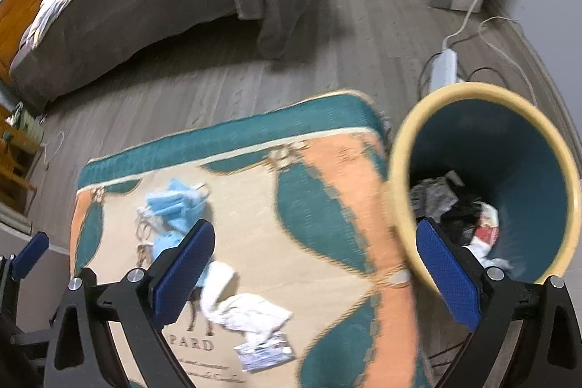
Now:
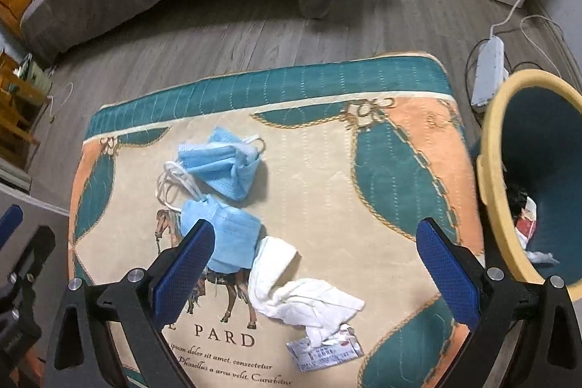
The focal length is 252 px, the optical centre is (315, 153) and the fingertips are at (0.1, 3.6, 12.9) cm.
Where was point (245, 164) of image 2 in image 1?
[191, 207]
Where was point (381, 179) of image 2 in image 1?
[297, 211]
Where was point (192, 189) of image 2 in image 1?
[159, 228]
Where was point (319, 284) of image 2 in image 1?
[254, 297]
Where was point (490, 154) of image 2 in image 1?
[395, 178]
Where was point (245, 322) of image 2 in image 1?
[204, 330]
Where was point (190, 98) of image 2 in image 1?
[155, 153]
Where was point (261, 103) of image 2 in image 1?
[204, 156]
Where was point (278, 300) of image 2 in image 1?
[222, 310]
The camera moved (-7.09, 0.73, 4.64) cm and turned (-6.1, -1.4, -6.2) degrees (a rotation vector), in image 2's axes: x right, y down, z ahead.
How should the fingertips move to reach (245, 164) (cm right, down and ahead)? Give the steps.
In image 1: (191, 207)
Lens distortion: too large to triangulate
Estimated depth ≈ 20.1 cm
Right of the camera = (x - centre x) · depth / focal length = (245 - 315) · 20.1 / 252 = -5.6 cm
Down from the camera = (y - centre y) · depth / focal length = (164 - 153) · 20.1 / 252 = 0.9 cm
From the fingertips = (right, down, depth) - fingertips = (-5.6, 0.9, 20.1) - (0.1, 3.6, 12.9) = (-5.7, -2.7, 7.2) cm
Would closing now pinch that exact spot? no
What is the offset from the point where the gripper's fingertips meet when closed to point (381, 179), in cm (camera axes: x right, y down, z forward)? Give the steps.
In image 1: (297, 211)
Lens distortion: small
With the camera's turn undone = (297, 211) rotated by (6.1, 1.4, 6.2) degrees = (299, 181)
Shift in x = 299 - 381 = -82 px
Pixels from centre = 299 - 315 = -16 px
Depth = (focal length · move right - pixels from centre · move ahead) / shift = (252 · (-7.09) - (-16) · 4.64) / (-82) = (-1786.68 - (-74.24)) / (-82) = -1712.44 / (-82) = 20.9 cm
Right of the camera ≈ 5.7 cm
Down from the camera ≈ 2.2 cm
From the fingertips = (right, down, depth) - fingertips = (5.7, 2.2, 20.9) - (0.1, 3.6, 12.9) = (5.6, -1.4, 8.0) cm
Would closing now pinch that exact spot? no
